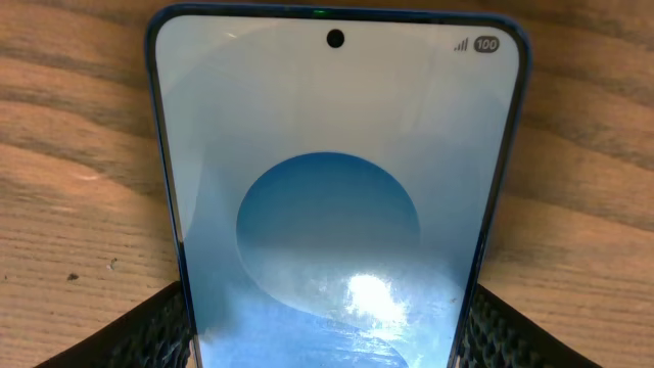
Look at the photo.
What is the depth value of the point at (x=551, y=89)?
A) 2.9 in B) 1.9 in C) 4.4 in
A) 2.9 in

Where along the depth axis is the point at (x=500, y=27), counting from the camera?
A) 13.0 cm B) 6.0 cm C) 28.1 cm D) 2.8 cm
B) 6.0 cm

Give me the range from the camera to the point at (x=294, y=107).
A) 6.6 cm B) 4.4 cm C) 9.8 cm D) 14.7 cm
A) 6.6 cm

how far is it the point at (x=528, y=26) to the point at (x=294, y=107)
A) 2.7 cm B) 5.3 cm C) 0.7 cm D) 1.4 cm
B) 5.3 cm

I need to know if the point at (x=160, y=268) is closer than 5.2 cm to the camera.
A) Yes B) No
B) No

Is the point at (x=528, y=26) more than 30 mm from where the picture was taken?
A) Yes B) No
A) Yes

